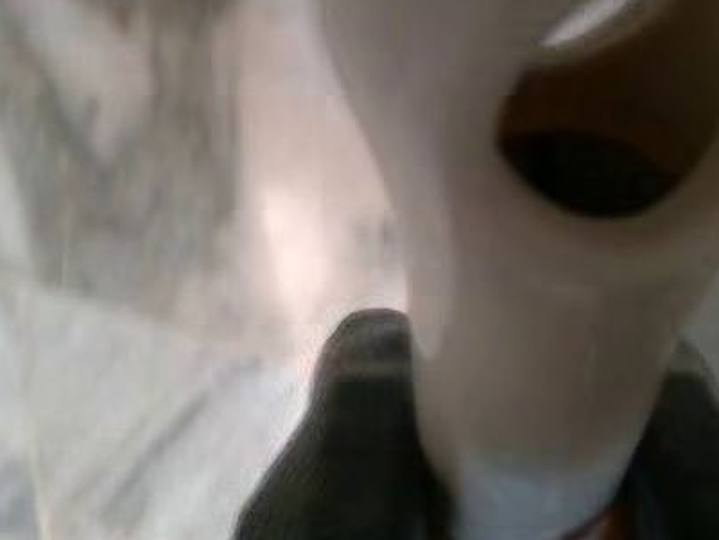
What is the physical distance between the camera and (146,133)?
2.115 feet

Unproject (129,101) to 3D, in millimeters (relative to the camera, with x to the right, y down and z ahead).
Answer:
(-189, -140, 642)

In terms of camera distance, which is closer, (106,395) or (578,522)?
(578,522)

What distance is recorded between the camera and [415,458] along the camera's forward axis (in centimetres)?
6.3

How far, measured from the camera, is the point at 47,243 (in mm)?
675

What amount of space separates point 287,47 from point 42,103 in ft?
0.711

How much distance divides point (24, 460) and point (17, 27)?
385 millimetres

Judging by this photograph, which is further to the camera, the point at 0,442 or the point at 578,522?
the point at 0,442

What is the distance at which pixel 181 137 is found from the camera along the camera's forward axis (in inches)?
25.17

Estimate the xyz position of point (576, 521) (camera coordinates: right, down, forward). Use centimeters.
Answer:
(1.9, 2.3, 6.3)

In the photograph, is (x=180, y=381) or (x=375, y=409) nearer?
(x=375, y=409)

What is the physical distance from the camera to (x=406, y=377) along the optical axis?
0.069 metres

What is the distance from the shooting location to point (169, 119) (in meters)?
0.639

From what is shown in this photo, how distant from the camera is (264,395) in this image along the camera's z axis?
2.183 feet

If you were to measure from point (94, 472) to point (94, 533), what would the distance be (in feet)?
0.207

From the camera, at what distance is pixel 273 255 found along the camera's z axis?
0.642 m

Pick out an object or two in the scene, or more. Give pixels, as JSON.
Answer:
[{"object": "cream plastic handle", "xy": [585, 97]}]

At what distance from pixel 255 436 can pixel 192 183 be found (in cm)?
23.0
